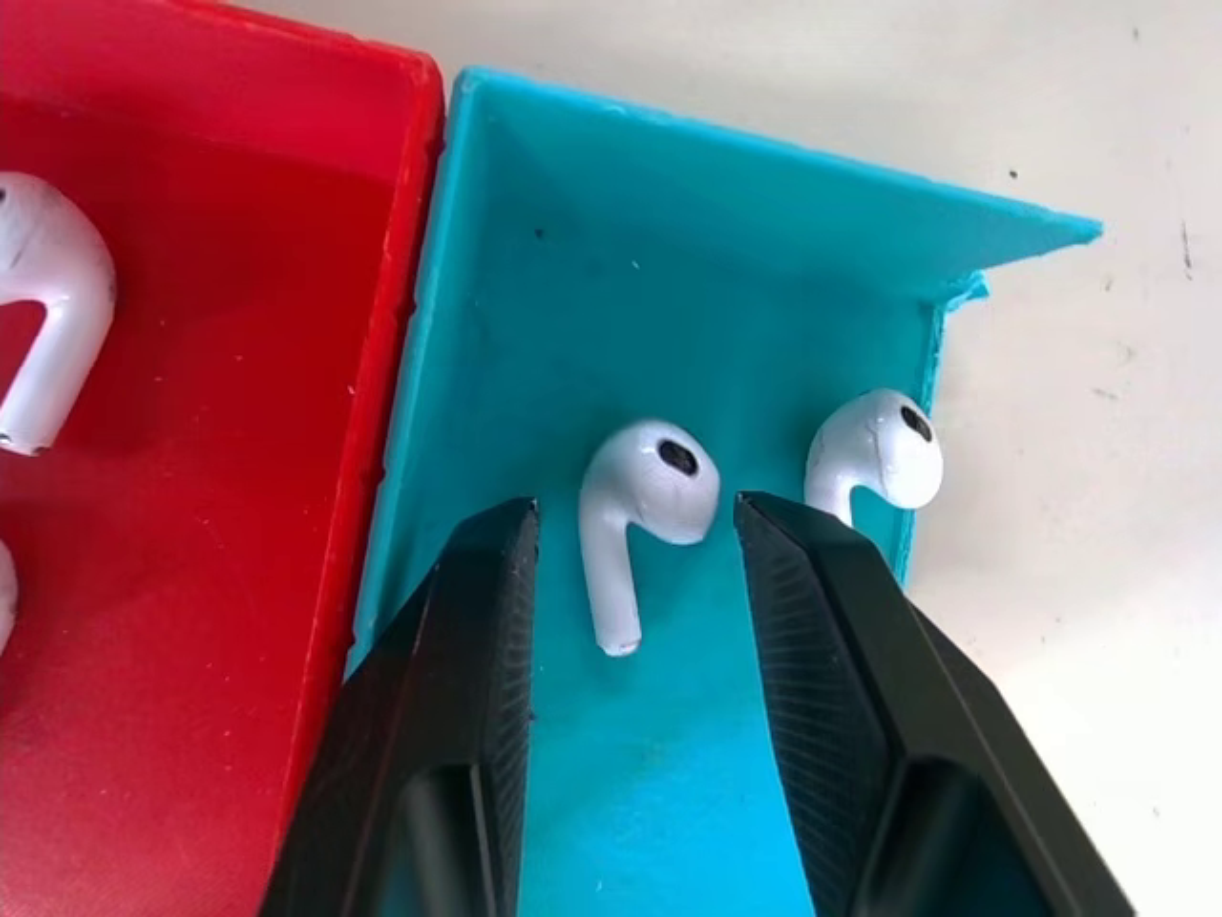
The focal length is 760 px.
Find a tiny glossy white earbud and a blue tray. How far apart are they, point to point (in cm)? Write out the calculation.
Tiny glossy white earbud: at (875, 444), depth ≈ 11.5 cm
Blue tray: at (634, 262), depth ≈ 12.6 cm
Gap in the image plane ≈ 4.7 cm
Depth gap = 12.6 - 11.5 = 1.1 cm
Distance = sqrt(gap in the image plane^2 + depth gap^2) = sqrt(4.7^2 + 1.1^2) = 4.8 cm
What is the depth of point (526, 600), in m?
0.09
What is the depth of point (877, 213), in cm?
10.1
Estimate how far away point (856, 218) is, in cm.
10.4
